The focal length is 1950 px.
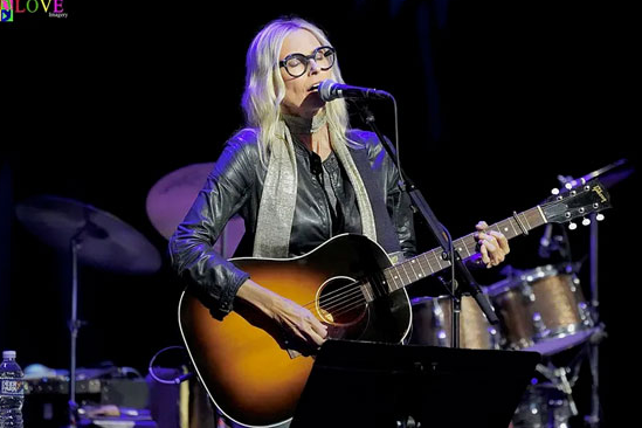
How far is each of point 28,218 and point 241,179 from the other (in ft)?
16.4

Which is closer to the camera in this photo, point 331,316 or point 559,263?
point 331,316

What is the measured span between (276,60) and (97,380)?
5524 millimetres

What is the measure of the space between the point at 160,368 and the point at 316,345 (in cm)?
561

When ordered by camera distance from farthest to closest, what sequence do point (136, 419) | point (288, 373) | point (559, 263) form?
point (559, 263)
point (136, 419)
point (288, 373)

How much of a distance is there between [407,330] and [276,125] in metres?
1.14

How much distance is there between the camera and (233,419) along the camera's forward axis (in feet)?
24.4

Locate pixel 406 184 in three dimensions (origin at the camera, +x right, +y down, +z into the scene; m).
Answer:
(0.32, -0.11, 7.25)

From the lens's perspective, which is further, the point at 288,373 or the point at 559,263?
the point at 559,263

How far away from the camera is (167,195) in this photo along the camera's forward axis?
1205 centimetres

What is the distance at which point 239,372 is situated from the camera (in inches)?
300

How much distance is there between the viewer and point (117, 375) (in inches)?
528

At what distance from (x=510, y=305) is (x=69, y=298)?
3.32 metres

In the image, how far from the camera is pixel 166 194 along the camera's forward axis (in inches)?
474

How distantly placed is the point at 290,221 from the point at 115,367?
5.98 meters

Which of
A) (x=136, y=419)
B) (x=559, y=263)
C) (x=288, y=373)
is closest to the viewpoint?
(x=288, y=373)

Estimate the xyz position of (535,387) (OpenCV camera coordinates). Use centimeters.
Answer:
(161, 131, 1469)

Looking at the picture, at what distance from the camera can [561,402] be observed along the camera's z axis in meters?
14.5

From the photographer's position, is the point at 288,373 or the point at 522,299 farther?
the point at 522,299

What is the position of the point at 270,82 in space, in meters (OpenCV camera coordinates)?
(-0.21, -0.55, 8.20)

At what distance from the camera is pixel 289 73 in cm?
817

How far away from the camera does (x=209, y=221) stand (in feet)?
25.7

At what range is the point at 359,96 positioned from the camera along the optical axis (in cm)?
720
